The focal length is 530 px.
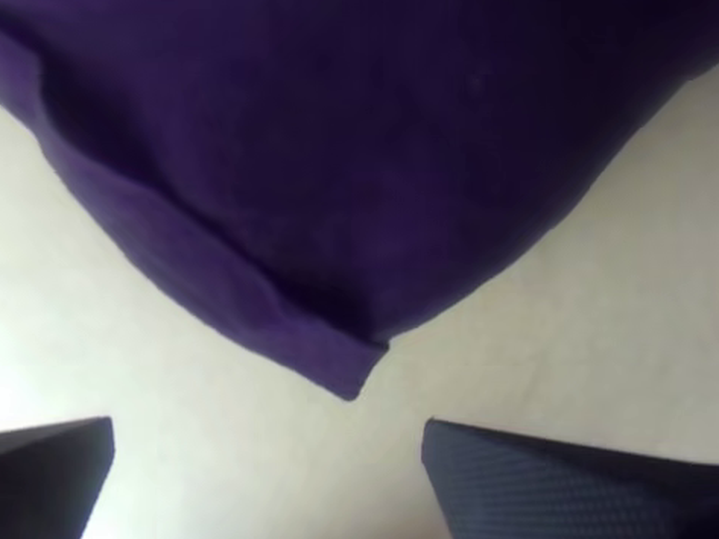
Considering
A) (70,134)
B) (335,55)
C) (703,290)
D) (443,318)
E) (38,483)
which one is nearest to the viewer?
(38,483)

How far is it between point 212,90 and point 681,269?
220 millimetres

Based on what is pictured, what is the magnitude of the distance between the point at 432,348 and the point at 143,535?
0.133 m

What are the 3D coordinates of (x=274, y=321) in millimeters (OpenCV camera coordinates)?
(-28, 17, 171)

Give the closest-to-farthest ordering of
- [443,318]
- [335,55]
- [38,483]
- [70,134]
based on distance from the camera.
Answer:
[38,483]
[70,134]
[335,55]
[443,318]

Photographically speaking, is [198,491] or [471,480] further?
[198,491]

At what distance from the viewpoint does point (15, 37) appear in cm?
13.7

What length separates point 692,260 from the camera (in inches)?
8.71

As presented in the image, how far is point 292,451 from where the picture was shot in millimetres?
182

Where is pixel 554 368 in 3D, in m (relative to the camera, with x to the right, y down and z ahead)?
(0.082, 0.039, 0.205)

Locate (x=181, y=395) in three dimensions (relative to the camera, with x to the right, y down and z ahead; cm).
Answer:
(-6.1, 4.4, 17.0)

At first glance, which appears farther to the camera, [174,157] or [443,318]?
[443,318]

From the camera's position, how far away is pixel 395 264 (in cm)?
18.0

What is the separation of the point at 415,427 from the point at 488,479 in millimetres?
114

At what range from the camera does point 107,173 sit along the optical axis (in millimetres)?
151

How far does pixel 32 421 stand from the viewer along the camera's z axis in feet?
0.517

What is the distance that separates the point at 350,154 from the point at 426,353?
0.249 ft

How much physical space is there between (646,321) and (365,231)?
0.465 ft

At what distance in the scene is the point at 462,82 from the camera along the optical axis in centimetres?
17.8

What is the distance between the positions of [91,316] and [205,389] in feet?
0.154

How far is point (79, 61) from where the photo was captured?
0.479 feet

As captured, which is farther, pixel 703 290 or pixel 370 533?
pixel 703 290

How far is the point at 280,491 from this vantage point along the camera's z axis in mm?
183
